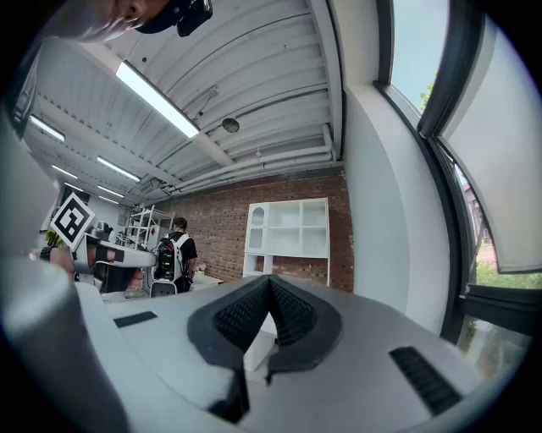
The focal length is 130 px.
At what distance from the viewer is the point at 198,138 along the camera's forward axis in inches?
60.59

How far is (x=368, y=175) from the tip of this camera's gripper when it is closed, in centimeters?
103.5

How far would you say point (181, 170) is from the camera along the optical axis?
258.6 cm

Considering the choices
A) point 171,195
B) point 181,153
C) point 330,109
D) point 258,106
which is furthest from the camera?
point 171,195

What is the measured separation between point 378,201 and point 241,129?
1.869 meters

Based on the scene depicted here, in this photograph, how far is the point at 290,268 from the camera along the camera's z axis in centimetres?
156.9

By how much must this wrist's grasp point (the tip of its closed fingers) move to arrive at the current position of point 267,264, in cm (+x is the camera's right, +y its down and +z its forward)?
(-4.8, 54.7, 134.6)

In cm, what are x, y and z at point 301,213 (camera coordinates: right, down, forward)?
(32.8, -0.4, 140.9)

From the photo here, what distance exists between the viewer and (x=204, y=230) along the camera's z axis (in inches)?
92.11

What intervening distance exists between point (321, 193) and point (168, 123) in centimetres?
256.6

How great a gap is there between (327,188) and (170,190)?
3494mm

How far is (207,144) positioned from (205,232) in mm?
1589

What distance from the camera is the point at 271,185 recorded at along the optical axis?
6.722ft

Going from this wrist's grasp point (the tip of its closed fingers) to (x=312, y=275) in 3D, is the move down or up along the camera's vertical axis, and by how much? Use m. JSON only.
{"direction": "down", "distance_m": 0.704}

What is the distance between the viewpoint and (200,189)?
278.7 centimetres

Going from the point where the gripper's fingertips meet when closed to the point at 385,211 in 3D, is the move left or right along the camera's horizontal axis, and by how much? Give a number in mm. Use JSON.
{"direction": "right", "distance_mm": 635}

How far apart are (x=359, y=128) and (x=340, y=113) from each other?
0.490 meters

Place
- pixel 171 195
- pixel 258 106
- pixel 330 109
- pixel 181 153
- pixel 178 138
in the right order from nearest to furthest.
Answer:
pixel 330 109 < pixel 258 106 < pixel 178 138 < pixel 181 153 < pixel 171 195

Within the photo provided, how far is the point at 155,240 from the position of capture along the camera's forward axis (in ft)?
6.588

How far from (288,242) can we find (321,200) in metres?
0.666

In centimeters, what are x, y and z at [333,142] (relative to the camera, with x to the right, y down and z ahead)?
(81.4, -95.0, 146.9)

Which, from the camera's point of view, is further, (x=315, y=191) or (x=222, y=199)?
(x=222, y=199)

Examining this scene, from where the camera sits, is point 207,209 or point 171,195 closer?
point 207,209

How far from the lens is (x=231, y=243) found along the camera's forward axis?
6.614 ft

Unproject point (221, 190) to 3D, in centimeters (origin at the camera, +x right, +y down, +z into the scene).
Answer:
(-102.3, -47.2, 246.8)

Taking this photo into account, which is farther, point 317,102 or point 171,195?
point 171,195

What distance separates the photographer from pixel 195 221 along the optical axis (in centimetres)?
253.2
